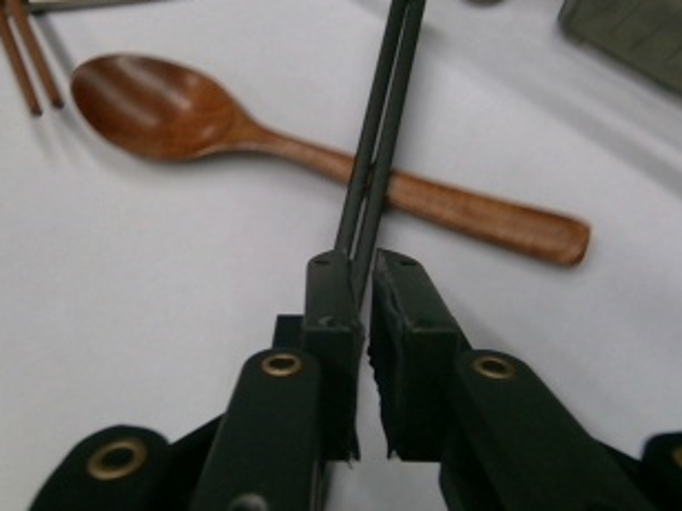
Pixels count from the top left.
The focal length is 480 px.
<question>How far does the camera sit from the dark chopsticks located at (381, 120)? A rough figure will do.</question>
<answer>About 0.17 m</answer>
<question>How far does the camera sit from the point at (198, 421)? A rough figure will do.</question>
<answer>About 0.13 m</answer>
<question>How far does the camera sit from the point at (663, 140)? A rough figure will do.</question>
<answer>About 0.16 m</answer>
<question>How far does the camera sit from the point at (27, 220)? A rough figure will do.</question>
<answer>About 0.17 m</answer>
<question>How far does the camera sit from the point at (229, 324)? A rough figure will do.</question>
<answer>About 0.14 m</answer>
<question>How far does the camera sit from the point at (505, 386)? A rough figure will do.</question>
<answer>About 0.07 m</answer>
